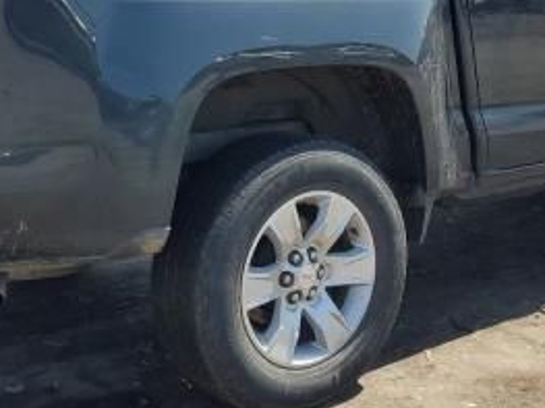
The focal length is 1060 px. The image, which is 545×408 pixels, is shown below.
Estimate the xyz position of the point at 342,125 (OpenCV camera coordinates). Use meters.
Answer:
(0.24, -0.27, 3.61)

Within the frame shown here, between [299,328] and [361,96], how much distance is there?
0.82m

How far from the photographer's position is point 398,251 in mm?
3464

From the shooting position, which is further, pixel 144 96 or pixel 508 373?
pixel 508 373

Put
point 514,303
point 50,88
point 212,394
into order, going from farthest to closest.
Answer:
point 514,303 > point 212,394 > point 50,88

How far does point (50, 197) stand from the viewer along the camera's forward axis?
2.78 meters

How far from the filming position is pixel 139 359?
3.88 m

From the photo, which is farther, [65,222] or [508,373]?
[508,373]

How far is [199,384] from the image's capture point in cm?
317

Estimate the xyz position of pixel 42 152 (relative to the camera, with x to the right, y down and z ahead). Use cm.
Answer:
(-59, -14, 274)

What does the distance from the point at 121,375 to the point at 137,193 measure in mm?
1071

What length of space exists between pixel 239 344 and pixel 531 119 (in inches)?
58.0

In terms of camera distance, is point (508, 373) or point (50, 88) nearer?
point (50, 88)

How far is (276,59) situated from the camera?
3.07m

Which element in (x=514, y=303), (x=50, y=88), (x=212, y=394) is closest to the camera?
(x=50, y=88)

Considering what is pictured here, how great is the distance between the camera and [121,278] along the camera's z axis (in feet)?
15.8

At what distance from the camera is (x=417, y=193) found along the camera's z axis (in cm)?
364

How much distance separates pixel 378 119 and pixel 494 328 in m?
1.00

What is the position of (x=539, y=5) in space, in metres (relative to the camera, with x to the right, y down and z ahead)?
(0.98, -0.73, 3.79)

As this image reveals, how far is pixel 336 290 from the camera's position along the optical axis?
3.43 meters

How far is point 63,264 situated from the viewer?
2.93 m

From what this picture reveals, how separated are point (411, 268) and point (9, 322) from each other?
5.77 feet

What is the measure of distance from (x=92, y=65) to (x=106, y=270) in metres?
2.35
